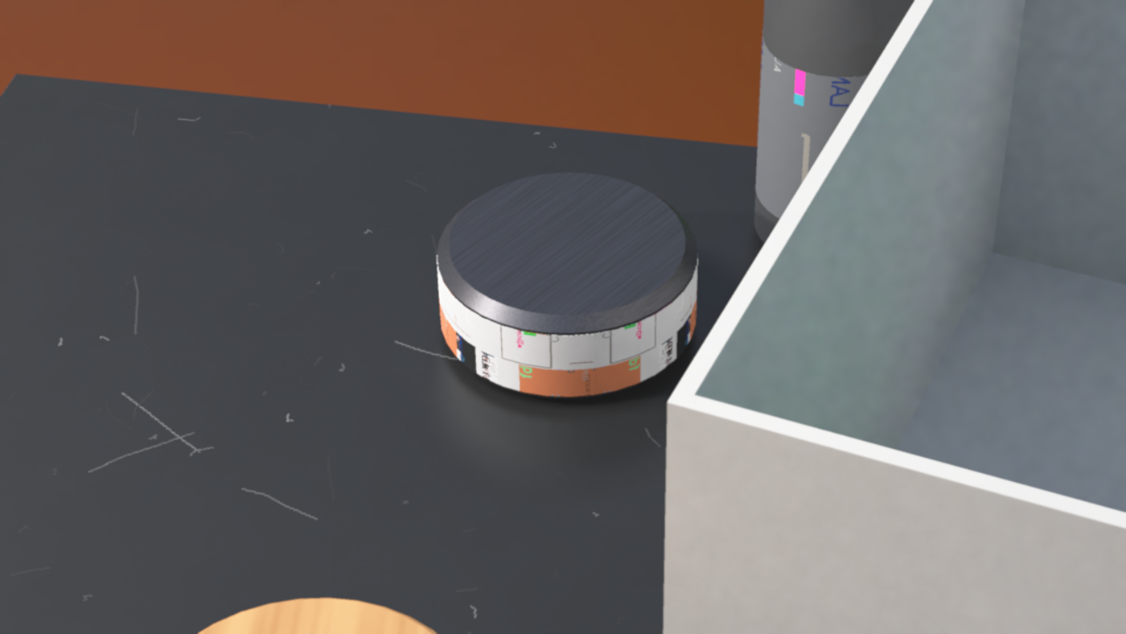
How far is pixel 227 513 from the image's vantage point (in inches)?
27.49

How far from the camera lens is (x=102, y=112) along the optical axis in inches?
34.29

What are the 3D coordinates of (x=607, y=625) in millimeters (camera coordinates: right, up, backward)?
(13, -89, -660)

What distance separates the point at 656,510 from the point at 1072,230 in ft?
0.60

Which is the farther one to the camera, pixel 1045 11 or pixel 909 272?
pixel 1045 11

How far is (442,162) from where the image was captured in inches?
33.13

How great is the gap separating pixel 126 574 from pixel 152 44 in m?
2.01

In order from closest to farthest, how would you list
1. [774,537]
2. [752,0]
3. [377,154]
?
[774,537], [377,154], [752,0]

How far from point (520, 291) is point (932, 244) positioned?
0.13 metres

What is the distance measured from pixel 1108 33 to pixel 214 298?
1.010 ft

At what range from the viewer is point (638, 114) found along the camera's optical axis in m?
2.49

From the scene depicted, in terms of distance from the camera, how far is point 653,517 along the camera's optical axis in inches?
27.32

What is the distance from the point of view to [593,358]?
2.368 feet

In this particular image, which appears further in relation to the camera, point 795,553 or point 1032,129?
point 1032,129

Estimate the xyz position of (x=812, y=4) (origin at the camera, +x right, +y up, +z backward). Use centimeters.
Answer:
(8.0, 10.0, -73.3)

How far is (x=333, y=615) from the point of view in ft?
1.74

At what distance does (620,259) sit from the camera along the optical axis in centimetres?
73.7
